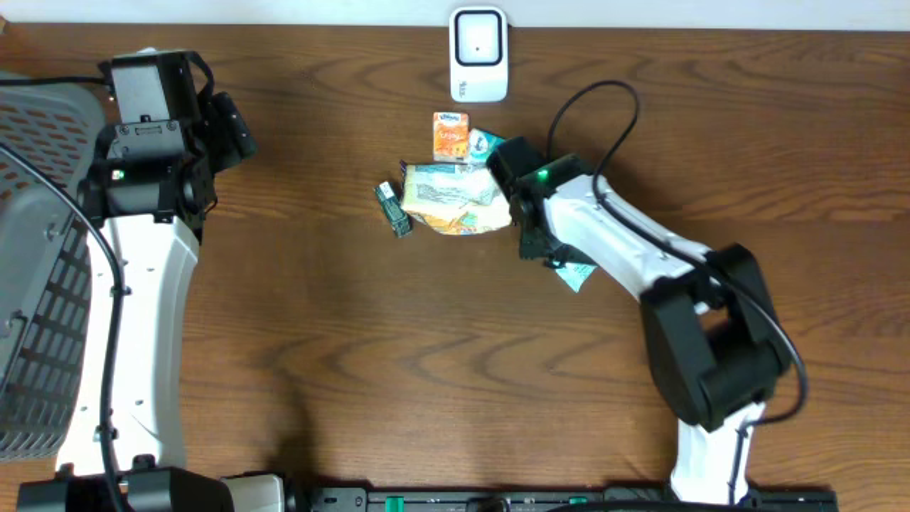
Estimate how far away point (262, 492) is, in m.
0.64
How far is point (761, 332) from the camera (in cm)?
49.7
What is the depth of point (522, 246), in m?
0.84
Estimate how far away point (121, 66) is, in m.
0.50
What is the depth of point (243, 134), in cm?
67.8
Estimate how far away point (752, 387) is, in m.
0.50
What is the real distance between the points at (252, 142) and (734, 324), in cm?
49.9
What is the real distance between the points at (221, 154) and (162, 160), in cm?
17.4
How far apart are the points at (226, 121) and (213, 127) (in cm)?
2.4
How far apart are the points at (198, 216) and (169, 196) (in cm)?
4.6
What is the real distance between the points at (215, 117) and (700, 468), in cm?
57.8
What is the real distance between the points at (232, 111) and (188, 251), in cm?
23.9
